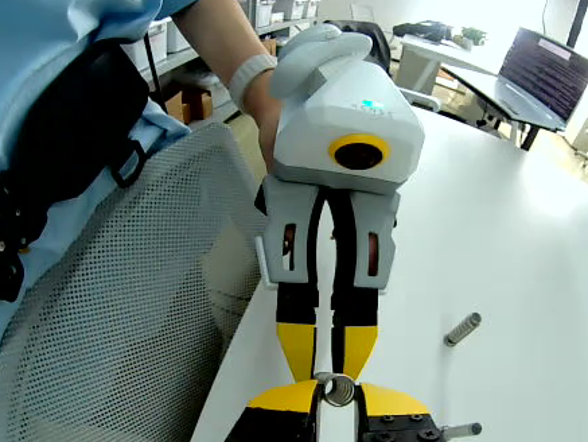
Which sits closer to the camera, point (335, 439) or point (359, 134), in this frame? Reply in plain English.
Pretty sure it's point (359, 134).
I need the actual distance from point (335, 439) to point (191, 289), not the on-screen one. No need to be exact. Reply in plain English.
I get 8 in.
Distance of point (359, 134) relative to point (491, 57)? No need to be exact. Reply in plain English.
Roughly 160 in.
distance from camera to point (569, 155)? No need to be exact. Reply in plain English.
I'd say 97 in.
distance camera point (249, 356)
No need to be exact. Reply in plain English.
10 in or so.
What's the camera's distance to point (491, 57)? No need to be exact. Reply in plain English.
Roughly 101 in.
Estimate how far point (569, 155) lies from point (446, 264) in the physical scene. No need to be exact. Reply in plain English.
Estimated: 168 in.
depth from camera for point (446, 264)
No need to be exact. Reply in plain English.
I'd say 13 in.
